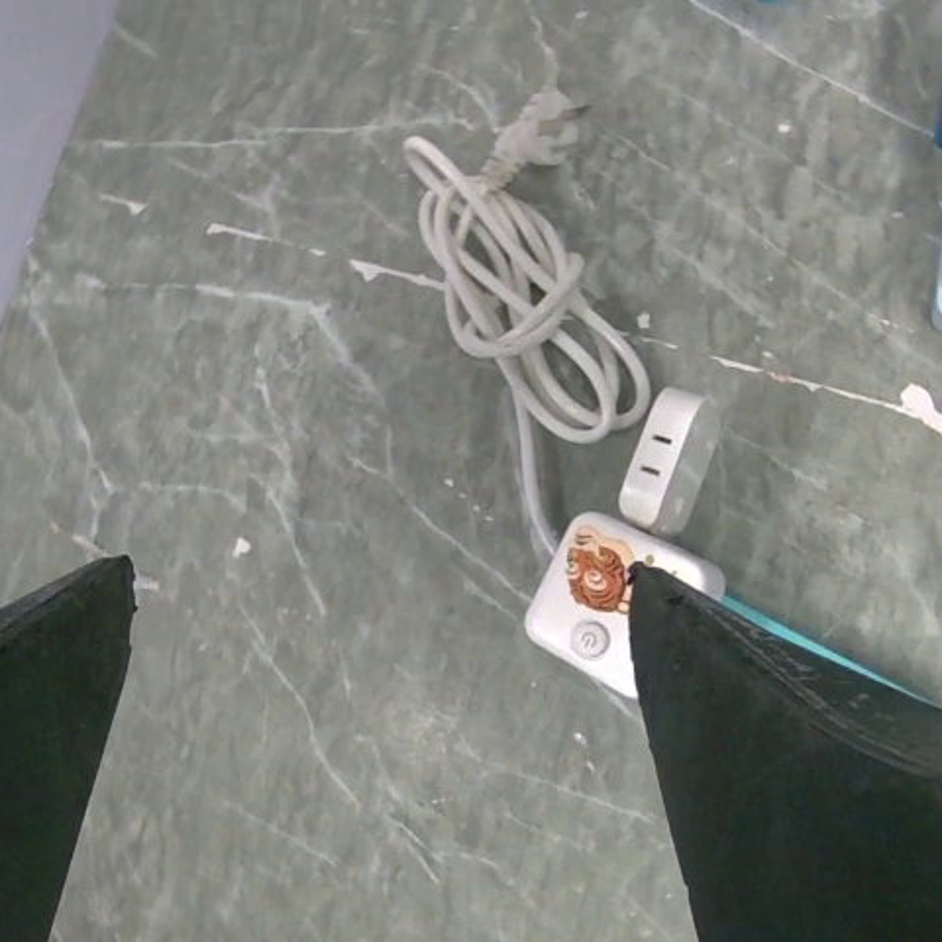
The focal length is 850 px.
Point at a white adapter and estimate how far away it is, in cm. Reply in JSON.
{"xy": [678, 430], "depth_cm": 32.2}
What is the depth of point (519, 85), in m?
0.47
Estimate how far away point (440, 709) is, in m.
0.44
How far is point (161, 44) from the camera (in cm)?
58.9
